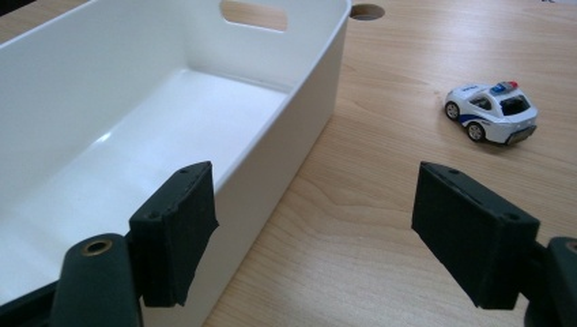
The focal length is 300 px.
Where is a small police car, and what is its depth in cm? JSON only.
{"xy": [493, 111], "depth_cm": 21.4}
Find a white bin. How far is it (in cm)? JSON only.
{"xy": [149, 87], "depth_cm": 29.9}
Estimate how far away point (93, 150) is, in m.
0.260
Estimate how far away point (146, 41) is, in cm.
28.3
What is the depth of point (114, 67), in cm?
26.5
